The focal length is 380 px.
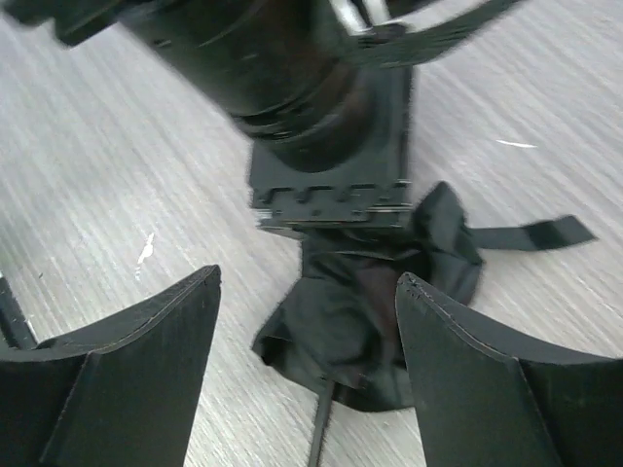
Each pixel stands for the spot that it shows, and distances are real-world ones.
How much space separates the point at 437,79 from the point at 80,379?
32.1cm

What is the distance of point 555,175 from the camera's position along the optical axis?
0.281 metres

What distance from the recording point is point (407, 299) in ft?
0.434

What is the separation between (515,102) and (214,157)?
0.242m

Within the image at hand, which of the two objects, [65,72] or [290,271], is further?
[65,72]

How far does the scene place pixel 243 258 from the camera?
279mm

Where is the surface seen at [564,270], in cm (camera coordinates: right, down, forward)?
(17.5, 2.6, 26.2)

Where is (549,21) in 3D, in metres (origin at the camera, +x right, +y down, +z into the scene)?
(0.199, -0.178, 0.317)

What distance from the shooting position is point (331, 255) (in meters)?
0.215

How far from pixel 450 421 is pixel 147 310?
0.081 meters

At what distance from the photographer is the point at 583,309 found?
0.836 ft

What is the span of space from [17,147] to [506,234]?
398 millimetres

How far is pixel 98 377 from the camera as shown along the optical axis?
2.65 inches

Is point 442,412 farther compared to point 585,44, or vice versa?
point 585,44

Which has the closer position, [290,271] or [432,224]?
[432,224]

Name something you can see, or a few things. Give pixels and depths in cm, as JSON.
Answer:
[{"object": "umbrella", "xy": [364, 326], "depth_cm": 20.9}]

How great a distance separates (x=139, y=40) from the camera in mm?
98

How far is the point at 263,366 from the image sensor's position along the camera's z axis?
0.848 feet
